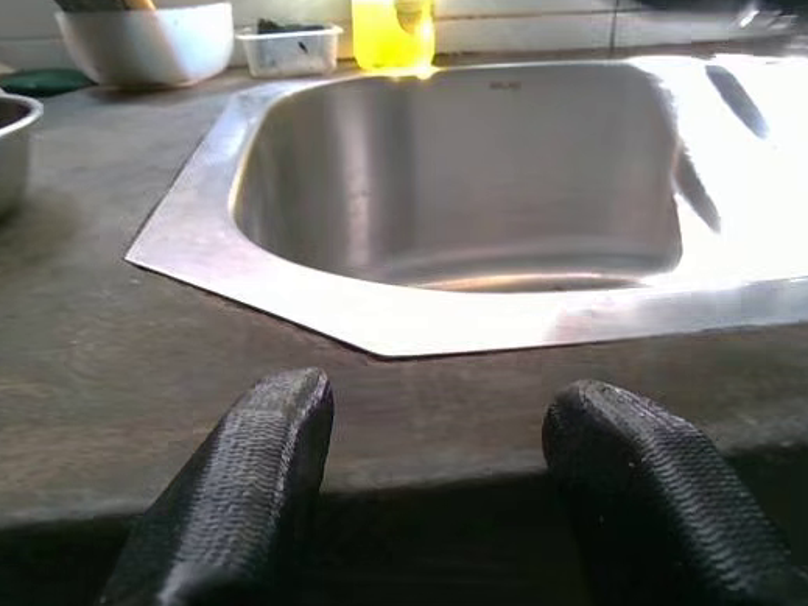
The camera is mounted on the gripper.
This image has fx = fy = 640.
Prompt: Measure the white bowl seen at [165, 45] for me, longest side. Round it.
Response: It's 12cm long.

